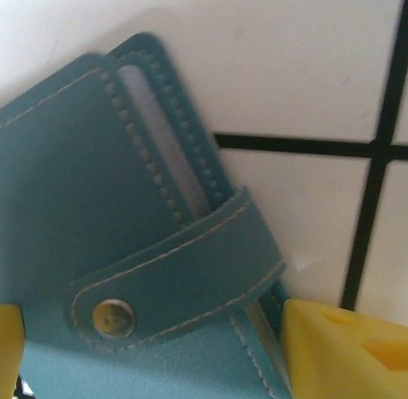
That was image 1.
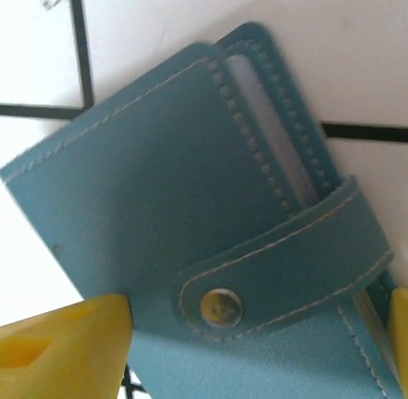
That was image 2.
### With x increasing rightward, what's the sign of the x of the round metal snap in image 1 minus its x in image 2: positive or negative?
negative

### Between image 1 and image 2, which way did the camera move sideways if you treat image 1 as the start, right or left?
left

